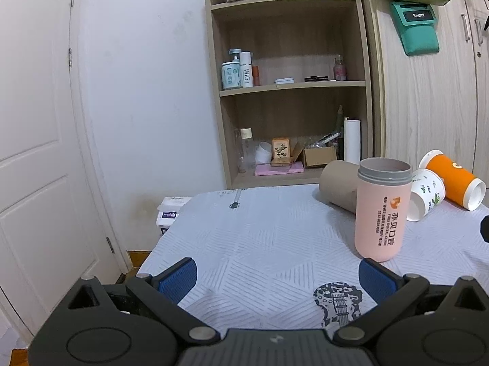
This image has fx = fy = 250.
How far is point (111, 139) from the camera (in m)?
1.116
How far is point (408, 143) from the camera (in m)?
0.693
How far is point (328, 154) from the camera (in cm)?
89.6
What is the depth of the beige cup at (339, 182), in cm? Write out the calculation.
Actual span ~ 7.5 cm
Opposite edges: (336, 205), (342, 160)
Span in the image = sqrt((342 - 336)**2 + (205 - 160)**2) = 45 px
Depth = focal length * actual span / span in the image = 250 * 7.5 / 45 = 41.7 cm
